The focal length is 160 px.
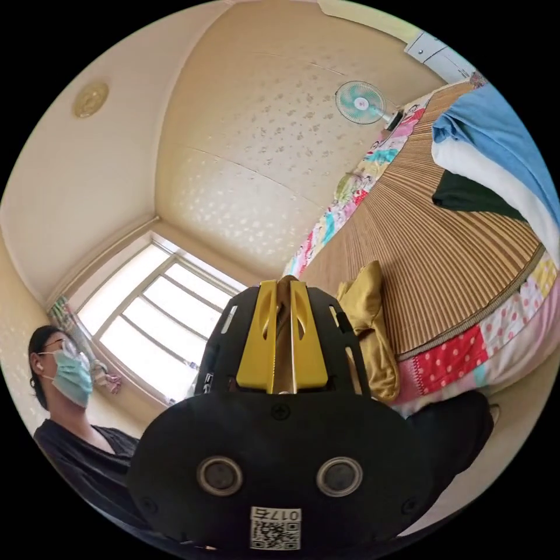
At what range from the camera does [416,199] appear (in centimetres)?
37.8

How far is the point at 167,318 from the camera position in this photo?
2.028 meters

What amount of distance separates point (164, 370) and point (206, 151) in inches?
111.28

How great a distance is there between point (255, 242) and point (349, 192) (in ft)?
4.926

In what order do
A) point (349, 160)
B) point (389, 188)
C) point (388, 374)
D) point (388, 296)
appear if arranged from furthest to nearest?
point (349, 160) → point (389, 188) → point (388, 296) → point (388, 374)

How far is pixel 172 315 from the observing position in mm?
2081

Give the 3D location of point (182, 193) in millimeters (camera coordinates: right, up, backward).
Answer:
(-1498, 1423, -2003)

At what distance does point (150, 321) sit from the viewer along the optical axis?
1893 millimetres

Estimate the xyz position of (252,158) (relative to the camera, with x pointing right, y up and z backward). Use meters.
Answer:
(-0.322, 1.451, -1.520)

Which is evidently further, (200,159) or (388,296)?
(200,159)

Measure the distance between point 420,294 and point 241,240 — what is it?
7.845 feet

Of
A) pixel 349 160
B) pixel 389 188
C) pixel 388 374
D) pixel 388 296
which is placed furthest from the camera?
pixel 349 160

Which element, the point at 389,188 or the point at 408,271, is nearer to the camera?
the point at 408,271

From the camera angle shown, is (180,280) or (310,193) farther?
(180,280)

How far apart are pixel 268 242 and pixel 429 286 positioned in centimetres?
217.0

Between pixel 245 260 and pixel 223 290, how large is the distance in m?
0.611

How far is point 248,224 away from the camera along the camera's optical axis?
7.060 feet

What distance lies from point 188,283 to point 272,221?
166.2cm

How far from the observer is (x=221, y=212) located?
6.933ft

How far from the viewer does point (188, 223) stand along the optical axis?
237.1 centimetres

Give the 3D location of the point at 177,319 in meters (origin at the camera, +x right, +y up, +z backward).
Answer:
(-1.493, -0.467, -2.085)

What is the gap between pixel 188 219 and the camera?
232.8 centimetres

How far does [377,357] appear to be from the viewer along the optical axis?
11.29 inches
